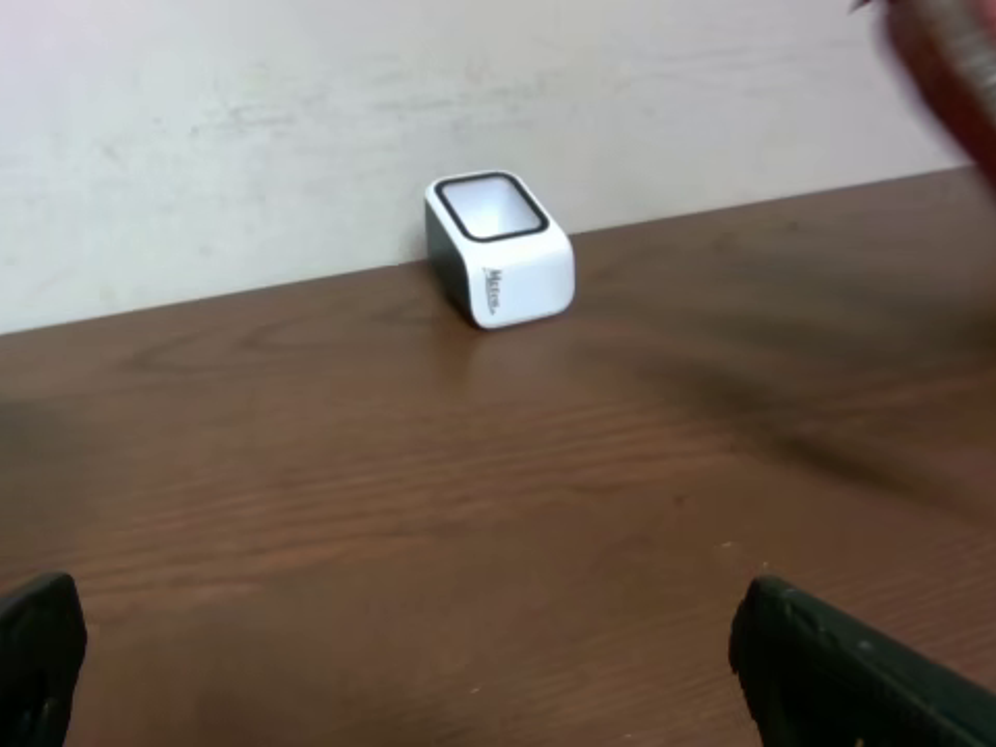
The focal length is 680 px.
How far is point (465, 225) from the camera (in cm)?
51.4
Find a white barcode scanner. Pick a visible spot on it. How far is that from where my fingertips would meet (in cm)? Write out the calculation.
Where the fingertips would meet: at (397, 613), depth ≈ 9.5 cm
White barcode scanner: at (496, 245), depth ≈ 49.6 cm
Forward = object depth - fingertip depth = 49.6 - 9.5 = 40.1 cm
Right of the fingertips ≈ 6.9 cm
Down from the fingertips ≈ -12.9 cm
Distance = √(forward² + right² + down²) = √(40.1² + 6.9² + (-12.9)²) = 42.7 cm
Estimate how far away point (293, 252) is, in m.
0.603
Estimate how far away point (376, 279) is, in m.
0.613
